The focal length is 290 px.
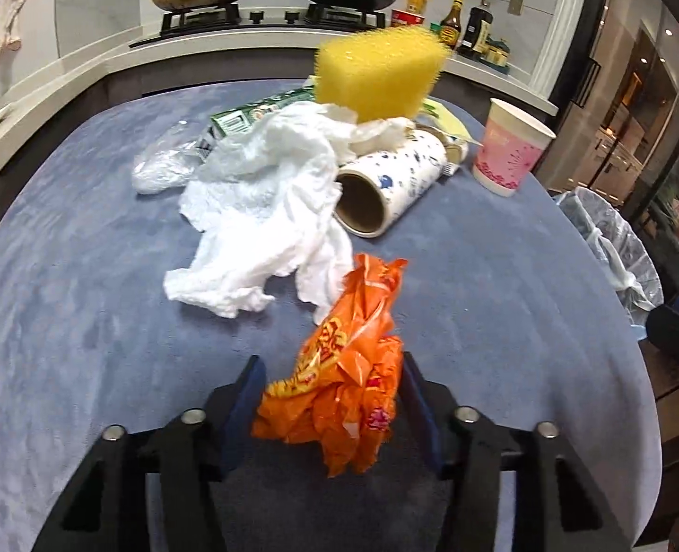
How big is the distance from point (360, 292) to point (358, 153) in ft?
0.323

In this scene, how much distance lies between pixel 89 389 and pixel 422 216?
24.0cm

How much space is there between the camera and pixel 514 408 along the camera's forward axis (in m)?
0.126

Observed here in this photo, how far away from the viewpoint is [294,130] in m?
0.131

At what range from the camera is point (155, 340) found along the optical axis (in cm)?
12.4

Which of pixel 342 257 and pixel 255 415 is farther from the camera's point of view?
pixel 342 257

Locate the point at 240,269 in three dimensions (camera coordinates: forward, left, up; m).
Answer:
(0.121, 0.042, 0.003)

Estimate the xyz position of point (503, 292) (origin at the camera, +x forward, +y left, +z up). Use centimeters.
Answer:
(17.5, -11.1, -1.0)

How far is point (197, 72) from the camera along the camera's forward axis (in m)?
0.478

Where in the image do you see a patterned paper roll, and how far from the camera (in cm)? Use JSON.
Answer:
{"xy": [387, 184], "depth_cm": 15.5}

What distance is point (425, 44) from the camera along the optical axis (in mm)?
125

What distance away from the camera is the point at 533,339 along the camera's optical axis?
15.5 cm

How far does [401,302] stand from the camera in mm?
158

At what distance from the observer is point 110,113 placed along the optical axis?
1.000ft

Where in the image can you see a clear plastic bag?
(162, 170)

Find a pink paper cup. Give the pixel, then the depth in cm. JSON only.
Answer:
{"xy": [509, 149], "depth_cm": 21.1}

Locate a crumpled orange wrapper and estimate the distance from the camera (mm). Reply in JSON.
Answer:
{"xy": [346, 369], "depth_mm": 88}

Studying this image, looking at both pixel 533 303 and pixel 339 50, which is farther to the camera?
pixel 533 303

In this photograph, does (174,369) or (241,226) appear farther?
(241,226)

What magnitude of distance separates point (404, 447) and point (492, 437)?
0.060m

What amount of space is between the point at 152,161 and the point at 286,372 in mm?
183

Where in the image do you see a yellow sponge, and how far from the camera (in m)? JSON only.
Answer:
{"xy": [377, 73], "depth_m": 0.121}
